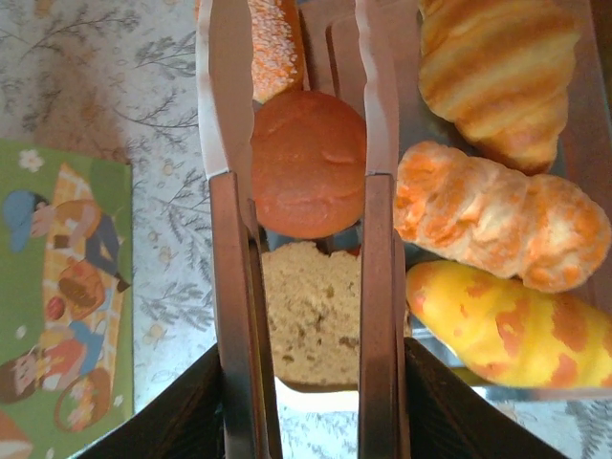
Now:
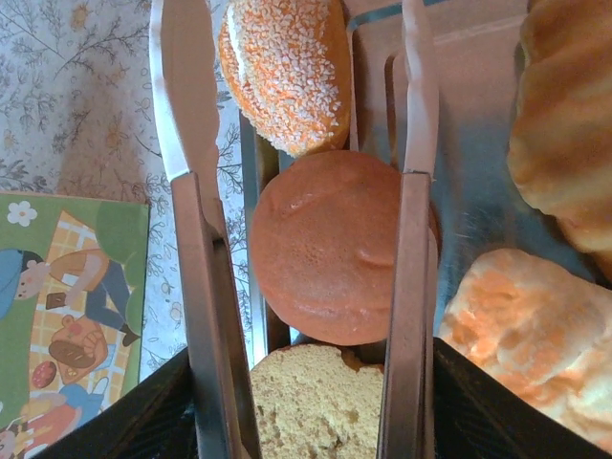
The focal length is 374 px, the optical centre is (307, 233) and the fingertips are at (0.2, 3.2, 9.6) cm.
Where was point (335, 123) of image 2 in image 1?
[294, 71]
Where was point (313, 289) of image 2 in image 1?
[291, 187]
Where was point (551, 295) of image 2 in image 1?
[453, 164]
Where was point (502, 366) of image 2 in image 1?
[429, 215]
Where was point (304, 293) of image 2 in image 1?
[285, 191]
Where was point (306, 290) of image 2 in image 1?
[286, 189]
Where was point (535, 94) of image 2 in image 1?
[431, 36]
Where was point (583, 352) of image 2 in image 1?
[477, 195]
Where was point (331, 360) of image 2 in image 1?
[308, 252]
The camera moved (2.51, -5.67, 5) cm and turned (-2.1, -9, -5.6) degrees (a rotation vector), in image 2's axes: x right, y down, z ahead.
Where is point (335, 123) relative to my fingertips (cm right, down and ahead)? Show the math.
In image 1: (294, 71)
Lens distortion: small
Corrected for the turn = (294, 71) rotated by (2.1, 9, 5.6) degrees = (370, 55)
Parallax in y = 55 − 123 = -68 px
Pixels from centre = 55 − 233 = -178 px
Depth = (focal length × move down − pixels from centre × move ahead) / parallax = (374 × (-5.67) − (-178) × 5) / (-68) = (-2120.58 − (-890)) / (-68) = -1230.58 / (-68) = 18.1 cm
Right of the camera = (x − centre x) × depth / focal length = (335 − 307) × 18.1 / 374 = 1.4 cm
Down from the camera = (y − centre y) × depth / focal length = (123 − 233) × 18.1 / 374 = -5.3 cm
Offset = (right, down, depth) − fingertips = (1.4, -5.3, 18.1) − (0.2, 3.2, 9.6) = (1.2, -8.5, 8.5) cm
Between the fingers? no
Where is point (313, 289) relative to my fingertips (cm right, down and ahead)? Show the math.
In image 1: (291, 187)
Lens distortion: small
Corrected for the turn = (291, 187) rotated by (2.1, 9, 5.6) degrees = (355, 174)
Parallax in y = 174 − 289 = -115 px
Pixels from centre = 174 − 233 = -59 px
Depth = (focal length × move down − pixels from centre × move ahead) / parallax = (374 × (-5.67) − (-59) × 5) / (-115) = (-2120.58 − (-295)) / (-115) = -1825.58 / (-115) = 15.9 cm
Right of the camera = (x − centre x) × depth / focal length = (313 − 307) × 15.9 / 374 = 0.3 cm
Down from the camera = (y − centre y) × depth / focal length = (289 − 233) × 15.9 / 374 = 2.4 cm
Offset = (right, down, depth) − fingertips = (0.3, 2.4, 15.9) − (0.2, 3.2, 9.6) = (0.1, -0.8, 6.3) cm
Between the fingers? no
